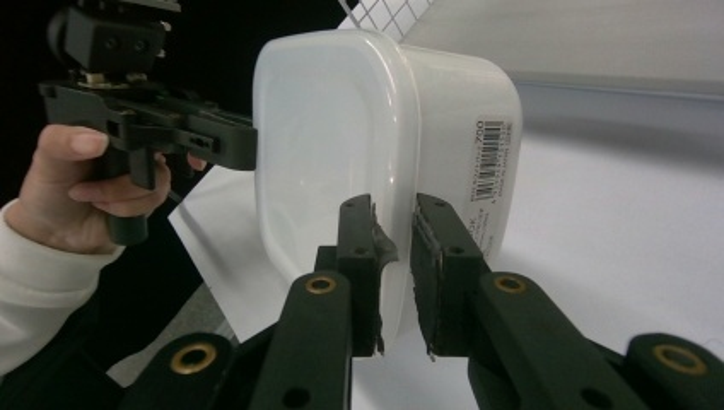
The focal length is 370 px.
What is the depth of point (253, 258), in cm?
35.3
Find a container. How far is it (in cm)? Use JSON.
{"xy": [388, 117], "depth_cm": 10.8}
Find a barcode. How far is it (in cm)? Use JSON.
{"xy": [490, 128], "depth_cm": 14.0}
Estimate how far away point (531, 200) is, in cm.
22.8
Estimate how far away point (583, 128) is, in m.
0.24
